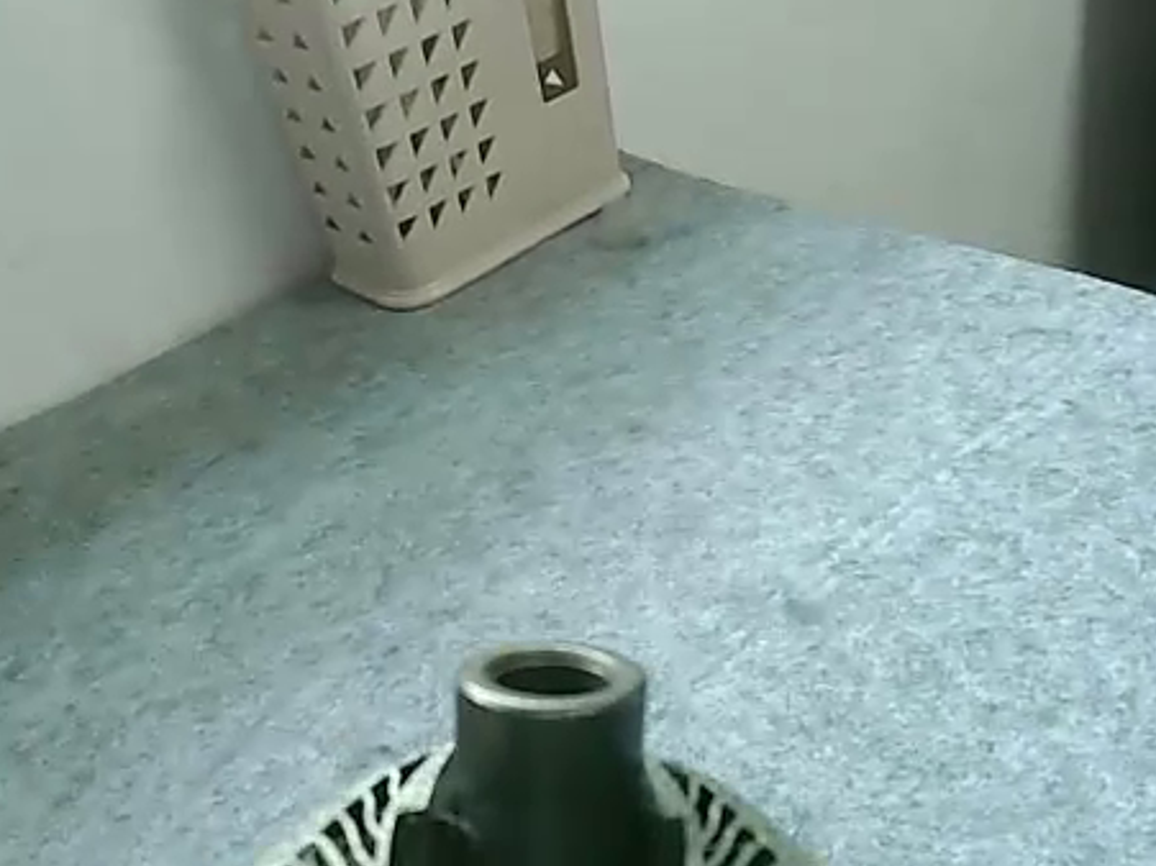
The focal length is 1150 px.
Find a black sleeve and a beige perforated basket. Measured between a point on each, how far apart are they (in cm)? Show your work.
Black sleeve: pixel (544, 716), depth ≈ 10.3 cm
Beige perforated basket: pixel (439, 98), depth ≈ 46.8 cm
Gap across the image ≈ 21.0 cm
Depth gap = 46.8 - 10.3 = 36.5 cm
Distance = √(gap across the image² + depth gap²) = √(21.0² + 36.5²) = 42.1 cm
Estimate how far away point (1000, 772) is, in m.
0.278
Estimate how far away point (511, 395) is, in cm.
44.0
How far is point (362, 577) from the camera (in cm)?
36.8
